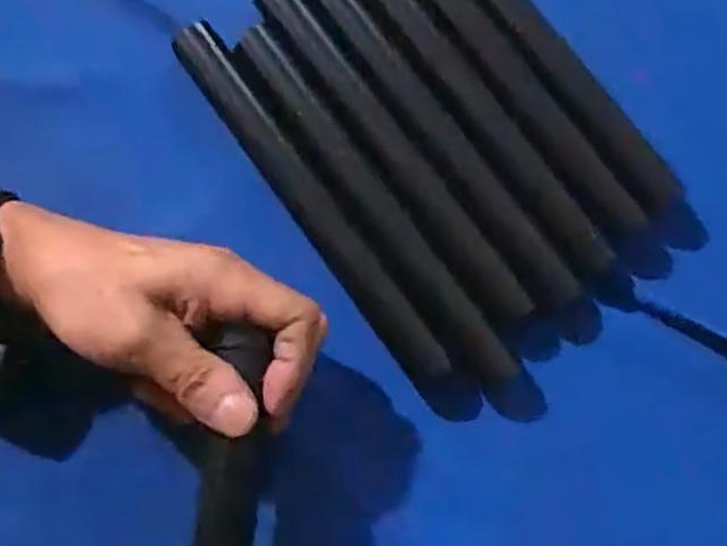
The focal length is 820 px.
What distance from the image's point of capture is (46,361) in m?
0.384

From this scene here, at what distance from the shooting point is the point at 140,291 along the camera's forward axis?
0.335 metres

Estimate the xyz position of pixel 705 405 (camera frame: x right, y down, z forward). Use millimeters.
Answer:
(178, 69, 441)

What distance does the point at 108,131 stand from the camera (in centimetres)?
43.7

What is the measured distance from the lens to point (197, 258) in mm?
341

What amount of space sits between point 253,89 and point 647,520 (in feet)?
0.987

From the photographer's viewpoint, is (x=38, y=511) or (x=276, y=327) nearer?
(x=276, y=327)

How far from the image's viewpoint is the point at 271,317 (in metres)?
0.347

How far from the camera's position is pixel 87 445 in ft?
1.293

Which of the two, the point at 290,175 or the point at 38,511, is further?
the point at 290,175

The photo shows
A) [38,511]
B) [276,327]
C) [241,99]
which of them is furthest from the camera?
[241,99]

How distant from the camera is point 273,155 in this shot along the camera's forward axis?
1.424ft

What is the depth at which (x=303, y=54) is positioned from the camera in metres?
0.433

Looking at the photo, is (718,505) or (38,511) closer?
(38,511)

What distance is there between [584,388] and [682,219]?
0.104m

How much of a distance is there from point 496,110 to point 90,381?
250 mm

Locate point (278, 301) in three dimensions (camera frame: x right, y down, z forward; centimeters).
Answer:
(-3.6, 1.2, 34.6)

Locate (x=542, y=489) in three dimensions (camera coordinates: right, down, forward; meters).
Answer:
(0.091, 0.110, 0.429)

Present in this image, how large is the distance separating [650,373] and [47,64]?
14.28 inches

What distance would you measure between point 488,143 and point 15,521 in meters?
0.301

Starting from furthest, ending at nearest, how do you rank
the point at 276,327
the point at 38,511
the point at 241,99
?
the point at 241,99 > the point at 38,511 > the point at 276,327

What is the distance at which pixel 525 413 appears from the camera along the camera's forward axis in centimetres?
42.4

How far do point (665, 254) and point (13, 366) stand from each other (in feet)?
1.102
